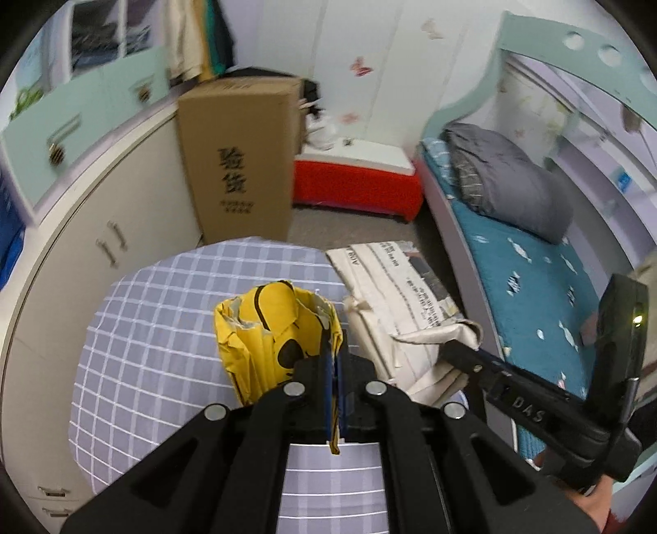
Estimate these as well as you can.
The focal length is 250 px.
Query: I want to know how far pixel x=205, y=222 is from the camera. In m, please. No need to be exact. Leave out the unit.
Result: 1.10
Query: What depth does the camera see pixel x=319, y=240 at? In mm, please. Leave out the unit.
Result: 1393
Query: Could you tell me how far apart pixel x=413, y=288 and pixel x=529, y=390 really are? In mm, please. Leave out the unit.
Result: 119
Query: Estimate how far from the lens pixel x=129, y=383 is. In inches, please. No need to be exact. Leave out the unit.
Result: 9
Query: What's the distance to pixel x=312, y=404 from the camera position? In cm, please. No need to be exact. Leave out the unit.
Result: 7
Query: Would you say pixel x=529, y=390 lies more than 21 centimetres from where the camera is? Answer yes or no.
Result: No.
